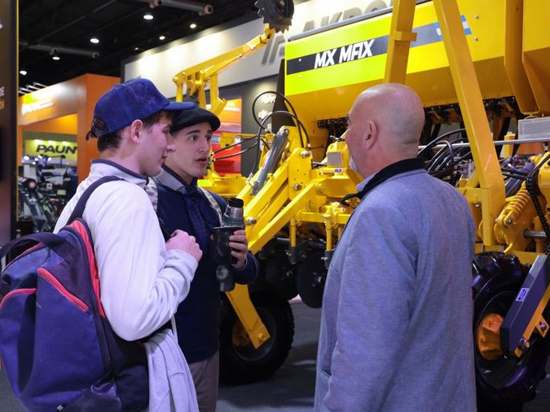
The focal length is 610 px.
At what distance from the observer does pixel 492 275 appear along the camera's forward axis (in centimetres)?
324

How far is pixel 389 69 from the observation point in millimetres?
3023

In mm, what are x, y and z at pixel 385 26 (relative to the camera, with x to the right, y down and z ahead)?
(896, -1453, 4922)

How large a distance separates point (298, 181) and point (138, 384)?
3126mm

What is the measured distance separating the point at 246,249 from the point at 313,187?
2203 mm

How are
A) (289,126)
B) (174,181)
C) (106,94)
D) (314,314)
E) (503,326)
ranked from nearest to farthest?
(106,94), (174,181), (503,326), (289,126), (314,314)

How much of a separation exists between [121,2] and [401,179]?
624 inches

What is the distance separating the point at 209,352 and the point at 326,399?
76cm

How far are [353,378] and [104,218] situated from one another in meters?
0.67

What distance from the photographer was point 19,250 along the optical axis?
1.48 metres

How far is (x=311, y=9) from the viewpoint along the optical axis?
8.96 m

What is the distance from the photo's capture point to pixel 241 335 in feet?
14.2

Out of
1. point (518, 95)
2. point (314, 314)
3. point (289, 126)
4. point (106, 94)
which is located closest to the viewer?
point (106, 94)

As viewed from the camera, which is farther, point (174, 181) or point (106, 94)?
point (174, 181)

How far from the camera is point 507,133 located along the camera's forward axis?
185 inches

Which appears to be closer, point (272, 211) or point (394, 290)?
point (394, 290)

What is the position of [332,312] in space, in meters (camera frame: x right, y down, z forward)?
(0.14, 0.27, 1.52)

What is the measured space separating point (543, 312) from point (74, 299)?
2853 millimetres

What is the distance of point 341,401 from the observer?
1356 millimetres

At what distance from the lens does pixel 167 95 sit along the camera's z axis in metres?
12.3

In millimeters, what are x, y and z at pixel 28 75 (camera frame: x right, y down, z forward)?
(-10409, -5532, 25556)

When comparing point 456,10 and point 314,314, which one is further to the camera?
point 314,314

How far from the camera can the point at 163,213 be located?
6.94 ft
